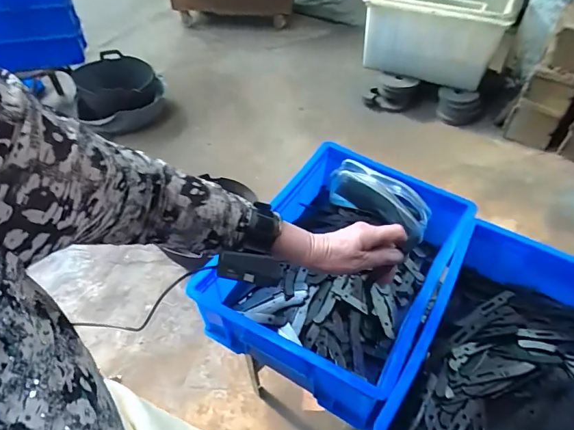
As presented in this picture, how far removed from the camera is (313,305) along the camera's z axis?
1.988 feet

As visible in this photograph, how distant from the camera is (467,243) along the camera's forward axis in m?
0.631

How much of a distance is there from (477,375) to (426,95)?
1.882 m

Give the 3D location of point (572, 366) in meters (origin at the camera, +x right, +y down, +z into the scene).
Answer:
(0.396, 0.211, 0.532)

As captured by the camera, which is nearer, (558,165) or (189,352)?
(189,352)

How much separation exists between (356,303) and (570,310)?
1.084ft

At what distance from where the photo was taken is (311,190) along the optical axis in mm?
789

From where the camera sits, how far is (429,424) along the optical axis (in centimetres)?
48.9

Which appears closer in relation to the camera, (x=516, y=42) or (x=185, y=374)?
(x=185, y=374)

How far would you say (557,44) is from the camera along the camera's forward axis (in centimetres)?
174.1

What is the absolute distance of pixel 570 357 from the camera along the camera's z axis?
54.0cm

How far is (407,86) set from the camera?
214.2 centimetres

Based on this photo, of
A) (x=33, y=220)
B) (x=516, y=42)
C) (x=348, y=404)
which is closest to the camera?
(x=33, y=220)

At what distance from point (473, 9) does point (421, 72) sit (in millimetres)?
410

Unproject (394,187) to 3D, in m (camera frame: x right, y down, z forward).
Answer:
(0.192, -0.048, 0.695)

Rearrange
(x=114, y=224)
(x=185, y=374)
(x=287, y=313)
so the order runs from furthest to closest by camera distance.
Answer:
(x=185, y=374) → (x=287, y=313) → (x=114, y=224)

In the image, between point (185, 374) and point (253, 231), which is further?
point (185, 374)

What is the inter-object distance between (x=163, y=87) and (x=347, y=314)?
189.9cm

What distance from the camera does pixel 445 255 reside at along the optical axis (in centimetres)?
62.4

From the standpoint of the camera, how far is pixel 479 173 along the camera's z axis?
1.787 metres

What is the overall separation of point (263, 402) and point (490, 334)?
811 mm

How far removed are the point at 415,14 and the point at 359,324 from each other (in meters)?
1.894

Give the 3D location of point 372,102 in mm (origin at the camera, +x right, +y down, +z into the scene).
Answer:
(489, -638, 2240)
